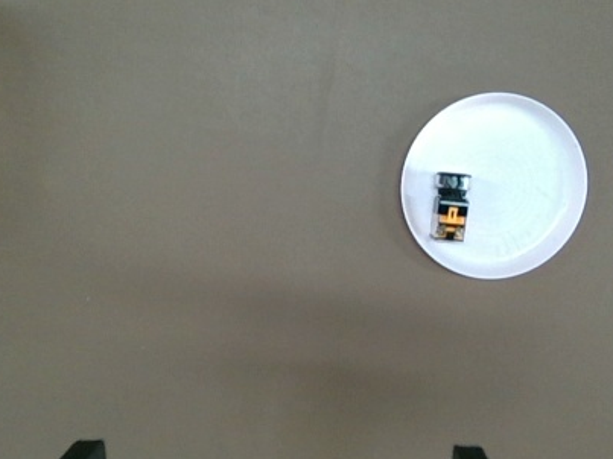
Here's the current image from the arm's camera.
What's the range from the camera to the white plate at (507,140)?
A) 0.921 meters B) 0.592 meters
B)
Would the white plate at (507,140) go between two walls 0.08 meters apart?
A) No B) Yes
A)
